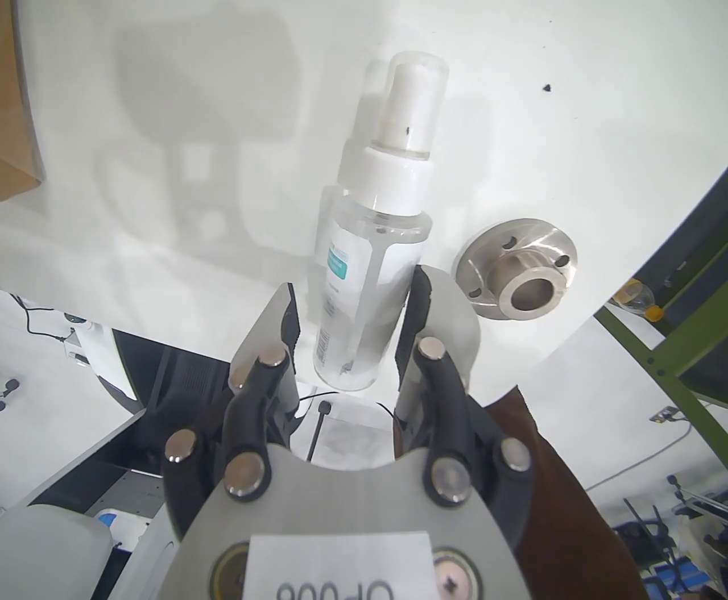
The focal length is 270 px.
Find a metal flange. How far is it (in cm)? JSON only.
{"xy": [521, 278], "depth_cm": 11.7}
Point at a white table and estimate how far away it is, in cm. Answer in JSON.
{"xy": [569, 142], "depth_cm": 10.4}
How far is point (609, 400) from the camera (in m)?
1.13
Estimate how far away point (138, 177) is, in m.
0.13
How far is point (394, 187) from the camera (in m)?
0.09
